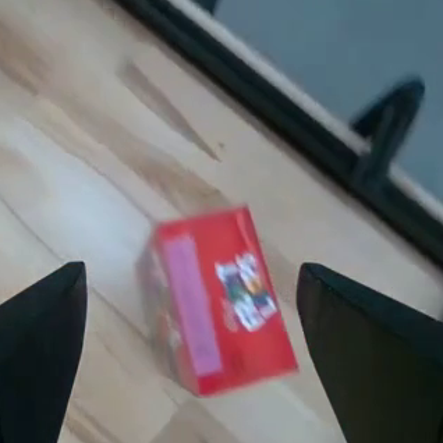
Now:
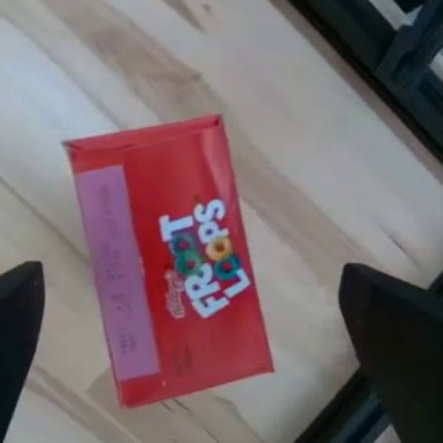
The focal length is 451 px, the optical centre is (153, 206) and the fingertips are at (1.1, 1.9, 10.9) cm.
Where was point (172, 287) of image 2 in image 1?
[227, 311]
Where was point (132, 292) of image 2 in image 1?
[201, 314]
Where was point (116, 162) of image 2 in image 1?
[187, 233]
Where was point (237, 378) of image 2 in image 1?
[273, 375]
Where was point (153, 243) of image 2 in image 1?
[213, 281]
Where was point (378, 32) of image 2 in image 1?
[346, 158]
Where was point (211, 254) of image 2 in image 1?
[249, 288]
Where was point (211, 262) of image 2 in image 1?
[250, 293]
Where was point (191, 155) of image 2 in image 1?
[231, 227]
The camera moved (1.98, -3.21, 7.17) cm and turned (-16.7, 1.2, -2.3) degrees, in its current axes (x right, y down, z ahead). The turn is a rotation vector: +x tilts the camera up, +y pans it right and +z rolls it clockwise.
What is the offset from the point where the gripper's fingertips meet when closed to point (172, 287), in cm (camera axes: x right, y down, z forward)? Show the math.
Match in image 1: (227, 311)
Lens distortion: small
Corrected for the turn = (227, 311) rotated by (16.7, -1.2, 2.3) degrees = (214, 180)
Disparity in y = 180 - 287 = -107 px
Pixels from centre = 180 - 206 = -26 px
Depth = (focal length * move down - pixels from centre * move ahead) / disparity = (451 * (-3.21) - (-26) * 7.17) / (-107) = (-1447.71 - (-186.42)) / (-107) = -1261.29 / (-107) = 11.8 cm
Right of the camera = (x - centre x) * depth / focal length = (172 - 153) * 11.8 / 451 = 0.5 cm
Down from the camera = (y - centre y) * depth / focal length = (287 - 206) * 11.8 / 451 = 2.1 cm
Offset = (right, down, depth) - fingertips = (0.5, 2.1, 11.8) - (1.1, 1.9, 10.9) = (-0.6, 0.2, 0.9) cm
Between the fingers? maybe
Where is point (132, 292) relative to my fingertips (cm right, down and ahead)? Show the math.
Match in image 1: (201, 314)
Lens distortion: small
Corrected for the turn = (201, 314) rotated by (16.7, -1.2, 2.3) degrees = (189, 182)
Disparity in y = 182 - 292 = -110 px
Pixels from centre = 182 - 206 = -24 px
Depth = (focal length * move down - pixels from centre * move ahead) / disparity = (451 * (-3.21) - (-24) * 7.17) / (-110) = (-1447.71 - (-172.08)) / (-110) = -1275.63 / (-110) = 11.6 cm
Right of the camera = (x - centre x) * depth / focal length = (132 - 153) * 11.6 / 451 = -0.5 cm
Down from the camera = (y - centre y) * depth / focal length = (292 - 206) * 11.6 / 451 = 2.2 cm
Offset = (right, down, depth) - fingertips = (-0.5, 2.2, 11.6) - (1.1, 1.9, 10.9) = (-1.6, 0.3, 0.7) cm
Between the fingers? maybe
